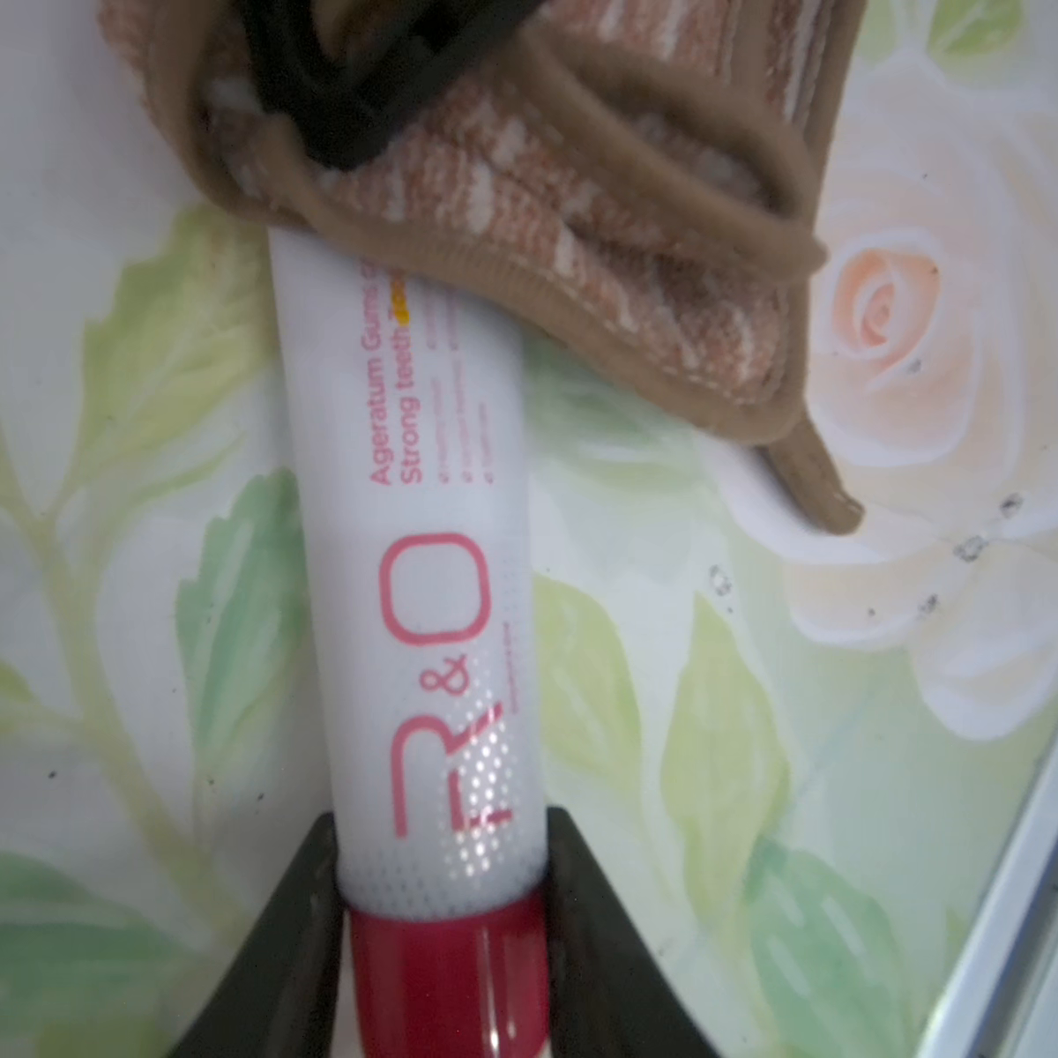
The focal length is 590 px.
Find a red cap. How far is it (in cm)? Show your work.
Location: (450, 982)
Opposite edges: (356, 988), (546, 972)
Size in the image = sqrt((546 - 356)^2 + (988 - 972)^2) = 191 px
Real size ≈ 2.6 cm
Depth = focal length * real size / size in the image = 590 * 2.6 / 191 = 8.0 cm
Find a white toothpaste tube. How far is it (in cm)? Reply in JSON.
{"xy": [404, 372], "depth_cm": 8.6}
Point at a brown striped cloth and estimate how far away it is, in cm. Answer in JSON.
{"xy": [598, 185], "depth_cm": 8.4}
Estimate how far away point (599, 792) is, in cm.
10.6
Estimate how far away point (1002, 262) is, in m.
0.134
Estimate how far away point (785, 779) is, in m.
0.113
